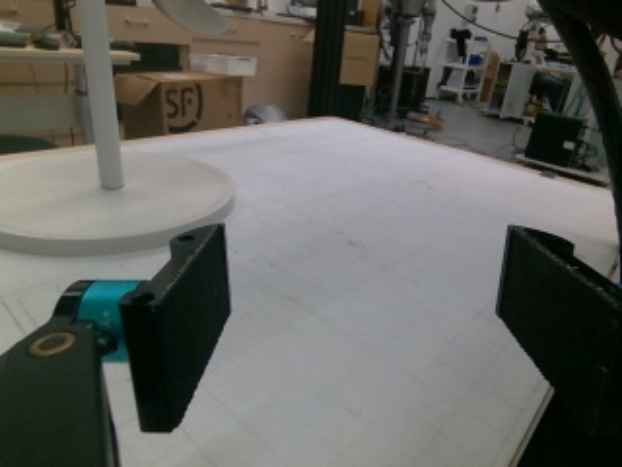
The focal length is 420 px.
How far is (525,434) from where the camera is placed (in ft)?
0.617

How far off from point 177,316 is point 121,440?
12.8 cm

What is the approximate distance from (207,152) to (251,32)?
8.608 ft

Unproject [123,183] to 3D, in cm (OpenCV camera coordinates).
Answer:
(-16.6, -4.4, 38.0)

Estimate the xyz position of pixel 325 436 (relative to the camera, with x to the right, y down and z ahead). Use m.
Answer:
(0.006, 0.087, 0.180)

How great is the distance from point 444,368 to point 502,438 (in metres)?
0.044

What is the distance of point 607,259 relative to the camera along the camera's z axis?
0.358 metres

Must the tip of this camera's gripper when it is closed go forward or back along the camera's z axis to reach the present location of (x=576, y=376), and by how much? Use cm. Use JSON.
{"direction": "back", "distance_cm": 3.6}

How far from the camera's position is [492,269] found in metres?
0.323

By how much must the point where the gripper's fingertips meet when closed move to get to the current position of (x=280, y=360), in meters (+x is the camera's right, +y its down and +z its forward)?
(-0.029, 0.058, 0.105)

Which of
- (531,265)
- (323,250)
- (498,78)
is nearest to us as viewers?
(531,265)

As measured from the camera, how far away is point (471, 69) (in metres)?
3.985

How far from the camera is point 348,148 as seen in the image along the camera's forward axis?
61.4cm

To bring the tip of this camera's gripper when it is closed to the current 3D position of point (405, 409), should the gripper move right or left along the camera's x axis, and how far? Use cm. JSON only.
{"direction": "right", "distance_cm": 3.1}

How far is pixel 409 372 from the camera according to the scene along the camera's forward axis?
0.217 m

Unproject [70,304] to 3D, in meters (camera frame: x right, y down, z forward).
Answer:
(-0.044, 0.013, 0.079)

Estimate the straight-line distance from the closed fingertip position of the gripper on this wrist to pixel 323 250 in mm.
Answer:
215

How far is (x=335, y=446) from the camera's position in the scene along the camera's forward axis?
176mm

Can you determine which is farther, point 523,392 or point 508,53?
point 508,53

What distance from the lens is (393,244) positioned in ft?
1.140

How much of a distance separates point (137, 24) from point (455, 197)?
2.427 m

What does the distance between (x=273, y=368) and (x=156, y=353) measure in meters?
0.150

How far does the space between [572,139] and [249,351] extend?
117.40 inches

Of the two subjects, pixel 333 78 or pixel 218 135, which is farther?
pixel 333 78

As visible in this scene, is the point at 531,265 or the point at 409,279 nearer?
the point at 531,265

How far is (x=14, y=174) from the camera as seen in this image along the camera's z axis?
38.5cm

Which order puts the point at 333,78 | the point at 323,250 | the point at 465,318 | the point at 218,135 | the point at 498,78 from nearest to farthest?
the point at 465,318, the point at 323,250, the point at 218,135, the point at 333,78, the point at 498,78
